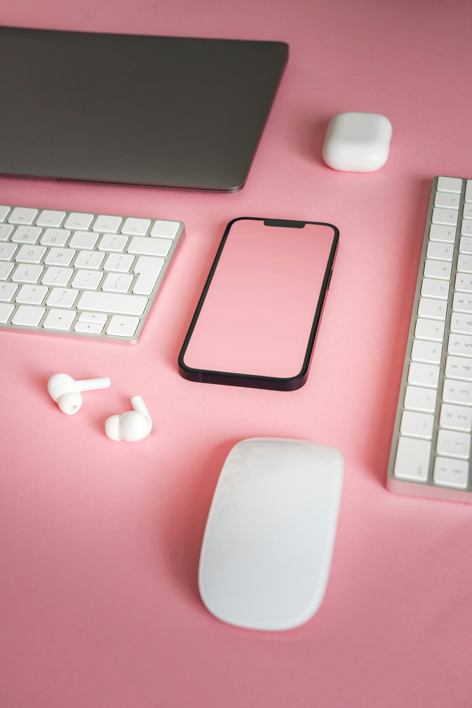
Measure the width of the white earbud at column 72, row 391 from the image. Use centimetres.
2.2 centimetres
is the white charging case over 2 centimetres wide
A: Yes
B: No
A
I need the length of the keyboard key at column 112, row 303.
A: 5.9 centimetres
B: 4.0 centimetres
B
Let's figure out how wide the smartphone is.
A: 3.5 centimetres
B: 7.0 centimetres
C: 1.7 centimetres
B
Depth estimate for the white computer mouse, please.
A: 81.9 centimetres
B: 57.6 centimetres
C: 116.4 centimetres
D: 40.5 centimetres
D
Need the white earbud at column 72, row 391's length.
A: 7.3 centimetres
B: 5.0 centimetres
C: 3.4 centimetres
C
